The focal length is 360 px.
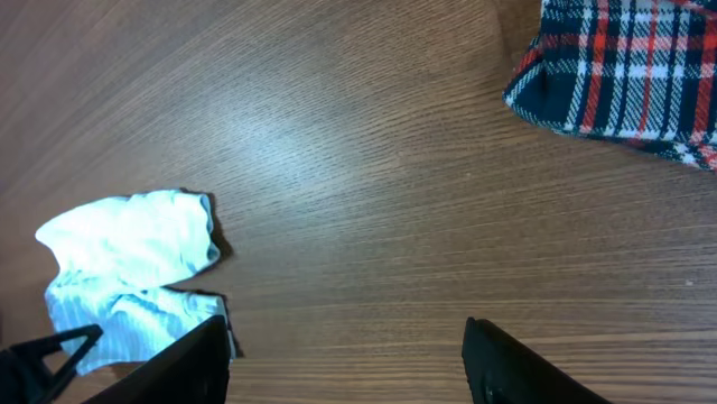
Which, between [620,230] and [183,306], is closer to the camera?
[620,230]

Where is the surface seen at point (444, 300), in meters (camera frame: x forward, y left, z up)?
(0.241, -0.059, -0.066)

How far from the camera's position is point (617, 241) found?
190 millimetres

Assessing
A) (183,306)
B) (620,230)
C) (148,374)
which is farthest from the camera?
(183,306)

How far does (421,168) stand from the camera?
0.229 m

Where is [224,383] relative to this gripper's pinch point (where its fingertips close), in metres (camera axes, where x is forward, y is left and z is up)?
(-0.004, 0.033, -0.011)

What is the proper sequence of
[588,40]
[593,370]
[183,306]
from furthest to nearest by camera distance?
[183,306] → [593,370] → [588,40]

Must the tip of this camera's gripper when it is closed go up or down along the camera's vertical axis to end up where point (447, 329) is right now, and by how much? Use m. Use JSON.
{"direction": "down", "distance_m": 0.052}

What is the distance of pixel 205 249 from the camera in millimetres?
325

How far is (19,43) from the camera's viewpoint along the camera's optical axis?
0.401m

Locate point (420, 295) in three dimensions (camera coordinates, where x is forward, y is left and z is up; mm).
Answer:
(248, -45, -65)

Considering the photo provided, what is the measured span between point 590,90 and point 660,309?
4.86 inches

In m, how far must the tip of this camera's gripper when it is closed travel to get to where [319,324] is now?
0.211

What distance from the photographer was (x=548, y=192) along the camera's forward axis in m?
0.200

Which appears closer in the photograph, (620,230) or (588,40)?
(588,40)

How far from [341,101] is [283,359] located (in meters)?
0.227

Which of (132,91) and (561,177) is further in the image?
(132,91)

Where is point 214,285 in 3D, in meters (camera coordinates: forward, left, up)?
(0.341, 0.132, -0.080)

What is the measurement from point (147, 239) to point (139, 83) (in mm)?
150

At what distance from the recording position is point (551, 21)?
15.8cm

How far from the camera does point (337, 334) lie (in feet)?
0.944

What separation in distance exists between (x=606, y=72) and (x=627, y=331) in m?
0.140

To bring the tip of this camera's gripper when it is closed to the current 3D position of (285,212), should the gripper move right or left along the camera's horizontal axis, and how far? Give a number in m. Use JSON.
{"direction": "left", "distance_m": 0.055}

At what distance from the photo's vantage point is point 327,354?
0.974ft

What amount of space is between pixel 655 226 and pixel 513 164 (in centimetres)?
7.4

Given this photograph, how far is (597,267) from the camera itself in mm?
197

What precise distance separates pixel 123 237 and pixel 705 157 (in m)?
0.462
